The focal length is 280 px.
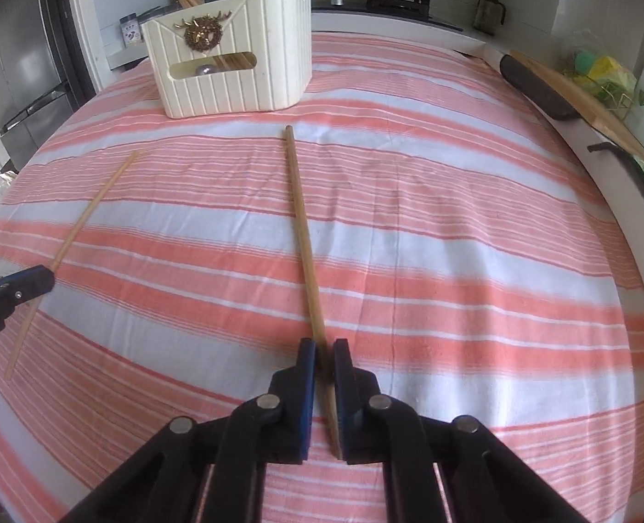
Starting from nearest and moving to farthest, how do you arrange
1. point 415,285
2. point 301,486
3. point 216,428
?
point 216,428 < point 301,486 < point 415,285

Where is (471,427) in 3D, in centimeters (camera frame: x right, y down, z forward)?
(4.2, 4.6, 6.0)

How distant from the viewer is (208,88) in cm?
22.5

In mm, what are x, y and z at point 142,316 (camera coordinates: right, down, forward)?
(-99, 29, 131)

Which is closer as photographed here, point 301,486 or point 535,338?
point 301,486

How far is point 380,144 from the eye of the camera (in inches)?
8.37

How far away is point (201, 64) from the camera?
0.664ft

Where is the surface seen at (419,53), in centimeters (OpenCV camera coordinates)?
(18.5, -40.0, 40.9)

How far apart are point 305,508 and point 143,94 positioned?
0.508 m

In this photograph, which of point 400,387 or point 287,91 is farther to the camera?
point 287,91

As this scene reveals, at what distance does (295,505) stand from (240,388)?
5.9 centimetres

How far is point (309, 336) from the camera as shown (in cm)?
12.9

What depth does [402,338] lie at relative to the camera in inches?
5.03

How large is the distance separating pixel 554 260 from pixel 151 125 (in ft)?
1.322

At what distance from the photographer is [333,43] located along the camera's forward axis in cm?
41.9

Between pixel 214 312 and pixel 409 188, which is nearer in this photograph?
pixel 214 312

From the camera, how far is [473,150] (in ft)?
0.709

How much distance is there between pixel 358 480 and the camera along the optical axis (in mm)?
91

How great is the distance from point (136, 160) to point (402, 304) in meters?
0.257

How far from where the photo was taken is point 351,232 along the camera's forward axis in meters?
0.163

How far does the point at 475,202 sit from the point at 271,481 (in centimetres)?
20.8

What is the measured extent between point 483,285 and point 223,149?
213 millimetres

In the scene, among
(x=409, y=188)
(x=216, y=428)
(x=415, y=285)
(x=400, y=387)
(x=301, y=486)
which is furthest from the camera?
(x=409, y=188)
